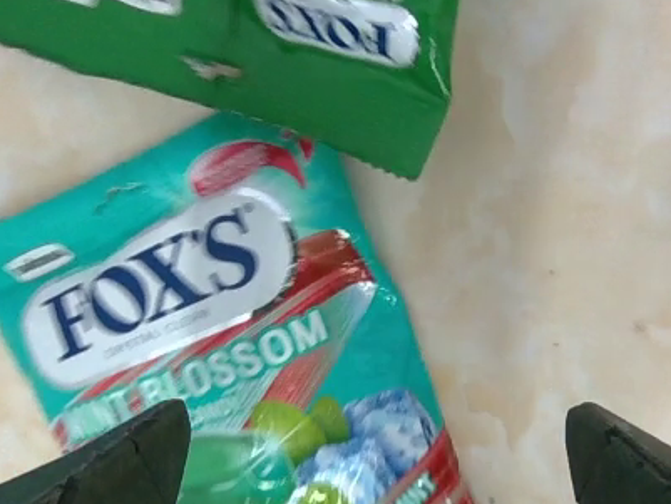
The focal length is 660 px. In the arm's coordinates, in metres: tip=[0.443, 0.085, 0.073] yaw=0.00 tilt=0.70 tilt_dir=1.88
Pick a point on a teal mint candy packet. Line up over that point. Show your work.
Teal mint candy packet: at (210, 277)
Spot straight below the gripper: (412, 379)
Error right in the picture ≈ -0.055 m
Error up in the picture ≈ 0.029 m
Picture right, in the arm's axes = (cos(yaw), sin(yaw)) = (cos(0.00), sin(0.00)) = (1.000, 0.000)
Picture up, in the arm's axes = (-sin(yaw), cos(yaw)) = (0.000, 1.000)
Move = error right × picture right + error up × picture up = -0.055 × (1.000, 0.000) + 0.029 × (0.000, 1.000) = (-0.055, 0.029) m
Goal = tip + move = (0.443, 0.085) + (-0.055, 0.029) = (0.388, 0.114) m
Distance to move = √((-0.055)² + 0.029²) = 0.062 m
Lined up before the move (within 0.02 m)? 0.062 ≥ 0.02, so no
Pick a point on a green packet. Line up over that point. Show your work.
Green packet: at (318, 36)
Spot straight below the gripper: (412, 379)
Error right in the picture ≈ -0.020 m
Error up in the picture ≈ 0.089 m
Picture right, in the arm's axes = (cos(yaw), sin(yaw)) = (cos(0.00), sin(0.00)) = (1.000, 0.000)
Picture up, in the arm's axes = (-sin(yaw), cos(yaw)) = (0.000, 1.000)
Move = error right × picture right + error up × picture up = -0.020 × (1.000, 0.000) + 0.089 × (0.000, 1.000) = (-0.020, 0.089) m
Goal = tip + move = (0.443, 0.085) + (-0.020, 0.089) = (0.423, 0.174) m
Distance to move = √((-0.020)² + 0.089²) = 0.091 m
Lined up before the move (within 0.02 m)? 0.091 ≥ 0.02, so no
